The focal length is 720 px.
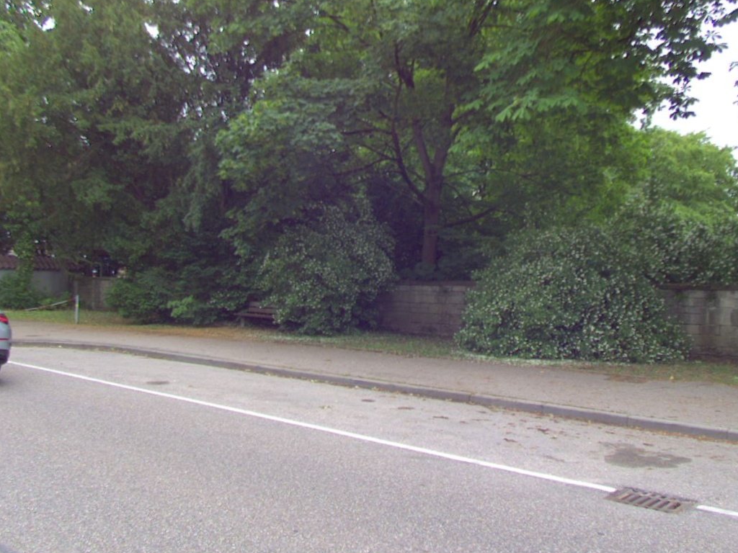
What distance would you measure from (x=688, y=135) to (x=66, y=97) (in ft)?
190

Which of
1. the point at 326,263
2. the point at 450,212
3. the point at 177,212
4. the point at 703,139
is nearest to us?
the point at 326,263

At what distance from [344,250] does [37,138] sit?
8036 millimetres

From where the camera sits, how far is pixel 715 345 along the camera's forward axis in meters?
13.2

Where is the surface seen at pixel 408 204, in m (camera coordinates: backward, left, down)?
(-18.58, -1.01, -1.82)

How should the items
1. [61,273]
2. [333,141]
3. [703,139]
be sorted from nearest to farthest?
[333,141], [61,273], [703,139]

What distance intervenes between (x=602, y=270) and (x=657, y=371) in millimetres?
2077

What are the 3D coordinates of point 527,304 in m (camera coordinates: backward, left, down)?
(-12.28, -2.70, 0.46)

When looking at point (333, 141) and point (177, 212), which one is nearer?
point (333, 141)

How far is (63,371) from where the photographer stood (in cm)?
1114

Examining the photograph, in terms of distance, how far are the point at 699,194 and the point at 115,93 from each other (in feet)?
183

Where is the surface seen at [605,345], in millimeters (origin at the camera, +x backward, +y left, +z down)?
(-12317, -4013, 1126)

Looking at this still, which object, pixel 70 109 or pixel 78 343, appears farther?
pixel 70 109

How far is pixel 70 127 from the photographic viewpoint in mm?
19946

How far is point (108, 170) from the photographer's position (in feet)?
63.9

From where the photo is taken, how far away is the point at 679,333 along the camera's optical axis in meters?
12.7

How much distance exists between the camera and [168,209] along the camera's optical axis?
1884 cm

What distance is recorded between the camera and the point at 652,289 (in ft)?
40.9

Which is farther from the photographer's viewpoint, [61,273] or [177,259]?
[61,273]

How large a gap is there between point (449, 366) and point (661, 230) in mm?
6221

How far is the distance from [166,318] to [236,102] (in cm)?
673

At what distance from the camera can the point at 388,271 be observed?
54.1 feet

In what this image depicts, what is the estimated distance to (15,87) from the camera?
17008 mm
